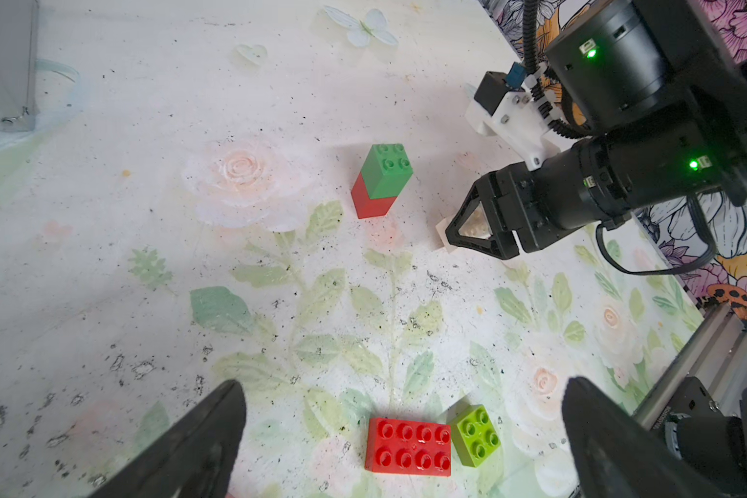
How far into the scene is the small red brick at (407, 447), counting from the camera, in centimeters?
24.8 cm

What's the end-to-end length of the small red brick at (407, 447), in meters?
0.066 m

